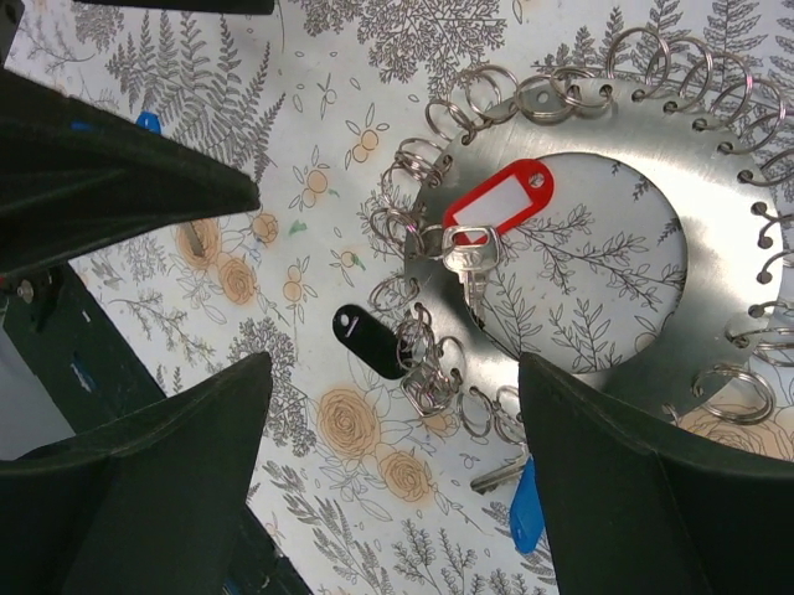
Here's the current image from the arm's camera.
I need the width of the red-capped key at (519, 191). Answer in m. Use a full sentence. Side to side, the width of the red-capped key at (519, 191) is about 0.022 meters.
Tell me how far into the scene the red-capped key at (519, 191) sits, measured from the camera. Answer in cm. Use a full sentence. Seen from the camera, the red-capped key at (519, 191) lies at a depth of 19.6 centimeters.
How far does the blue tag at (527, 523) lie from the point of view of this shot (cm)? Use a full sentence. The distance between the lens and the blue tag at (527, 523) is 20.5 centimeters.
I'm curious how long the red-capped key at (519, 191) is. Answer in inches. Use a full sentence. In the real world, the longest dimension of the red-capped key at (519, 191) is about 1.5 inches.
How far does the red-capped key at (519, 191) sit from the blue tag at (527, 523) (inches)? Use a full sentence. The vector from the blue tag at (527, 523) to the red-capped key at (519, 191) has a length of 5.5 inches.
